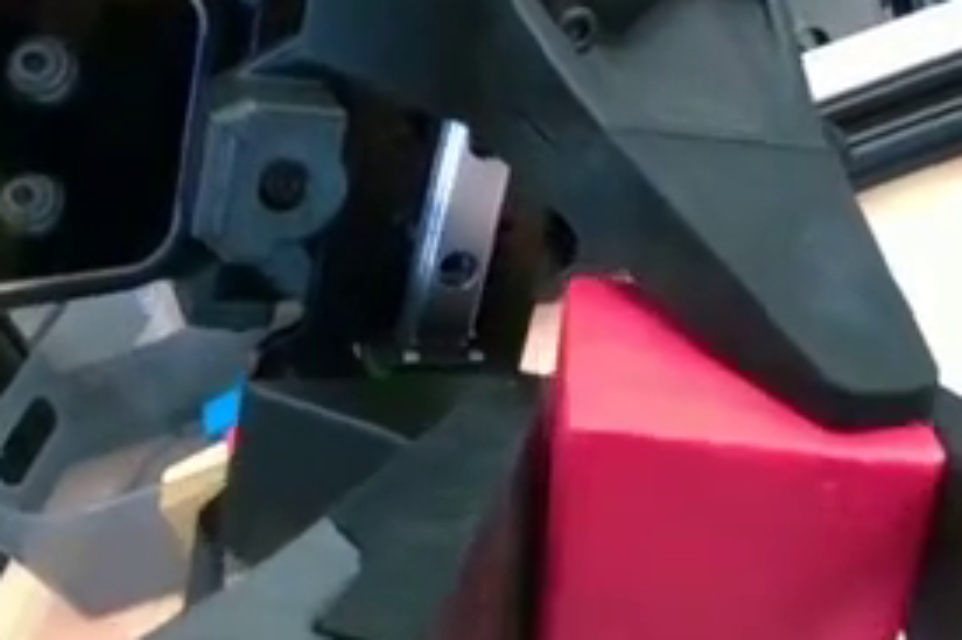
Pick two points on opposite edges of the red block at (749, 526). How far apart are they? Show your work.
True span ≈ 3.0 cm
Edge pixels: (549, 501), (921, 548)
Span in pixels = sqrt((921 - 549)^2 + (548 - 501)^2) = 375 px
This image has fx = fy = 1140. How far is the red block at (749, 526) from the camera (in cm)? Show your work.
Depth = focal length * true span / span in pixels = 1140 * 3.0 / 375 = 9.1 cm
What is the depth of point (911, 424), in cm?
9.2
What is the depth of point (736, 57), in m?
0.130
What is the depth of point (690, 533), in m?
0.087
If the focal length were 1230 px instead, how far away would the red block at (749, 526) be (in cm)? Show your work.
Depth = focal length * true span / span in pixels = 1230 * 3.0 / 375 = 9.8 cm
